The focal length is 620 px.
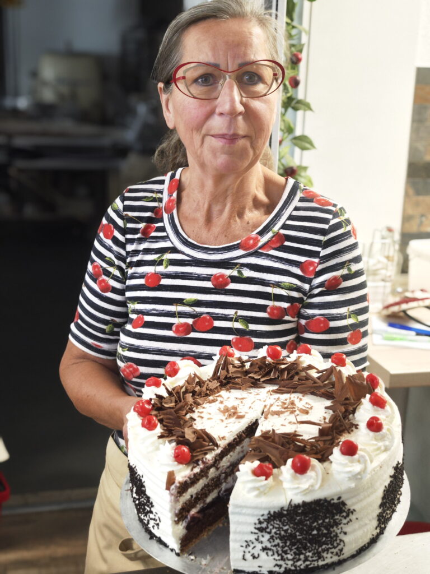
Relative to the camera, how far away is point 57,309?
406cm

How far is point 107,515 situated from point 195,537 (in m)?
0.48

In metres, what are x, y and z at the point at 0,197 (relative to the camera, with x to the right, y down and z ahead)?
(-1.64, -0.69, 4.72)

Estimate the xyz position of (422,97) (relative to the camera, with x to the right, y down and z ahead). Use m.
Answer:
(0.82, -0.74, 2.43)

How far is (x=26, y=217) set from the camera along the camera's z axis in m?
4.93

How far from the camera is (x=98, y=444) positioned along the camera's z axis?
10.1 ft

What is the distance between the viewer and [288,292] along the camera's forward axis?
127 centimetres

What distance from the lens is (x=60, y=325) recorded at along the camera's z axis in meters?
3.86

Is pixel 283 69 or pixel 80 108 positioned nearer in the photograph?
pixel 283 69

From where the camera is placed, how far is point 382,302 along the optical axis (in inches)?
88.2

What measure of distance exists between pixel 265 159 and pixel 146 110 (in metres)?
2.59

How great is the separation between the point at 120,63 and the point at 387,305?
252cm

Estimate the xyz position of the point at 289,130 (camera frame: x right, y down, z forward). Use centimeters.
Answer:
(27, -56, 222)

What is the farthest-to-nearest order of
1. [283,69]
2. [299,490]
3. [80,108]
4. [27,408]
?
[80,108] → [27,408] → [283,69] → [299,490]

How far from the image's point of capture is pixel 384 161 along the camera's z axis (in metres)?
2.42

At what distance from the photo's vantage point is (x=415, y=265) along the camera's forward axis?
91.2 inches

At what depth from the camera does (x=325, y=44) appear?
88.5 inches

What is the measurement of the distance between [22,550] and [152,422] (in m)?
1.81

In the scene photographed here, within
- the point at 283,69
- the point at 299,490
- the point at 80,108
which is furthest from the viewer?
the point at 80,108

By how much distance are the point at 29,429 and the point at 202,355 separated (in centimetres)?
212

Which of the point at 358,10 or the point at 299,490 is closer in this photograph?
the point at 299,490

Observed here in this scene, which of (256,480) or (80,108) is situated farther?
(80,108)

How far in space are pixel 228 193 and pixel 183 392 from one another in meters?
0.46
